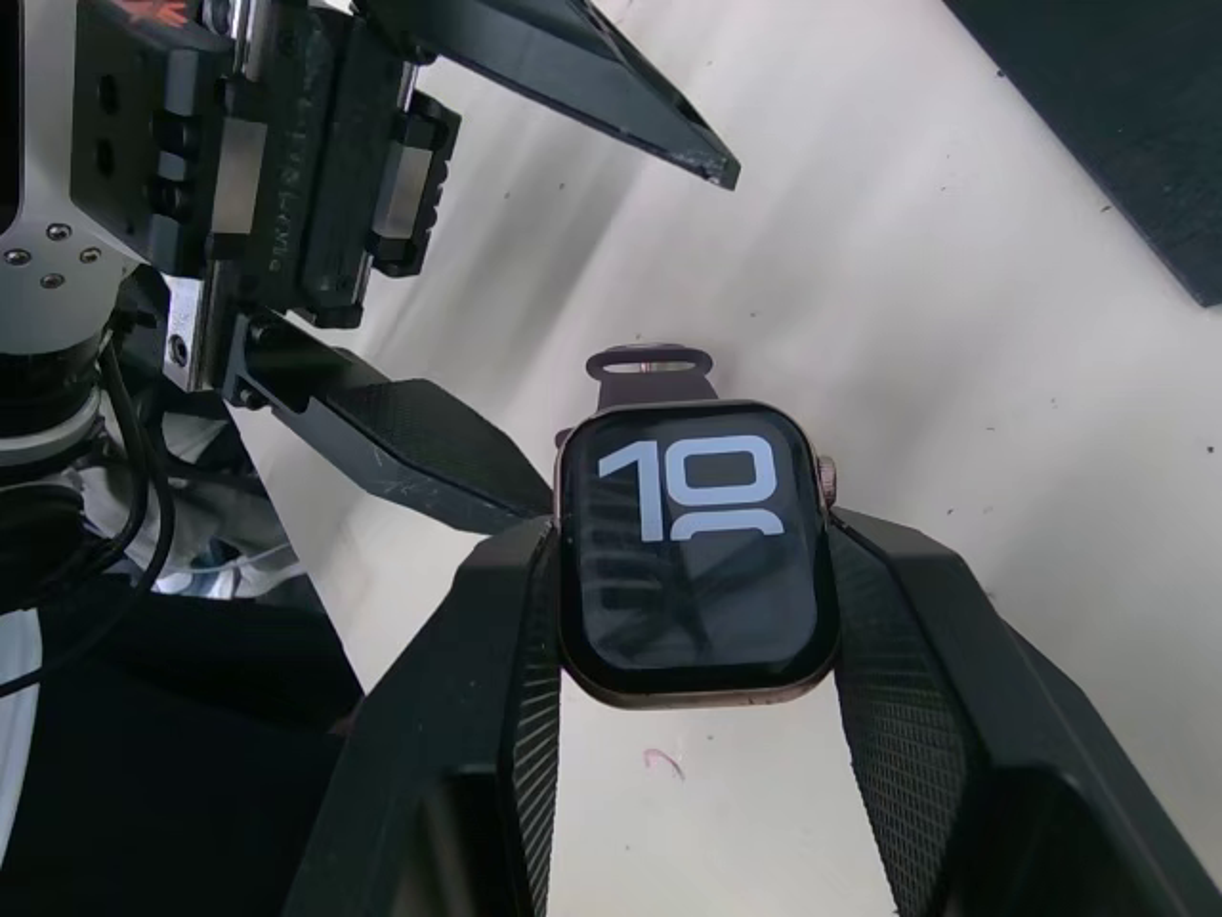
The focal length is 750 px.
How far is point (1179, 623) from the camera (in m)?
0.113
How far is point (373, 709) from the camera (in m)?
0.063
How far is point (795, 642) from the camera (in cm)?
8.6
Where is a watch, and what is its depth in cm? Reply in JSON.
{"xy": [694, 497], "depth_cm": 9.6}
